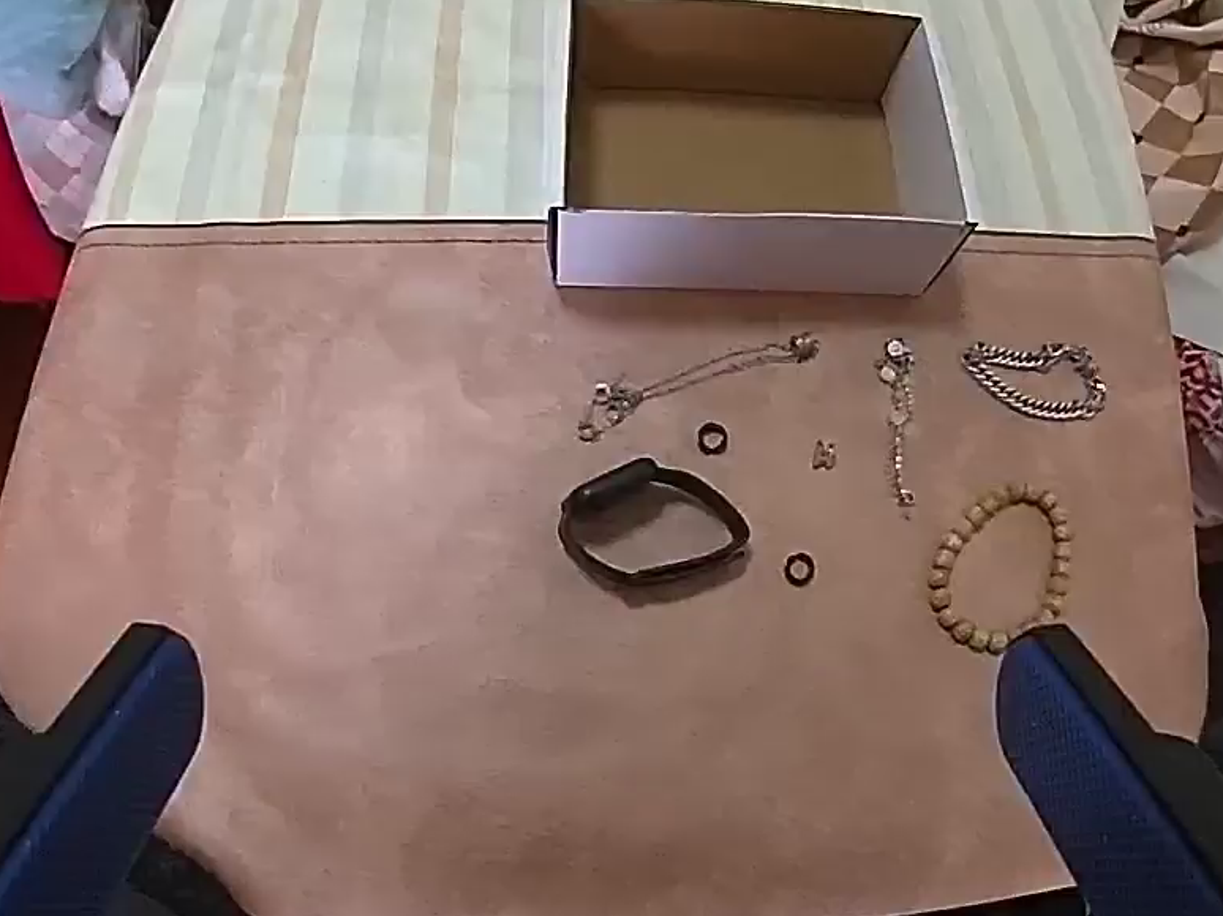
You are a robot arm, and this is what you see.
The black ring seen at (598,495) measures 0.072 meters across.
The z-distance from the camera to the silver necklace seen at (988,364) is 0.441 meters.
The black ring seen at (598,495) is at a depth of 0.385 meters.
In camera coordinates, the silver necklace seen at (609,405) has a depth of 0.425 meters.
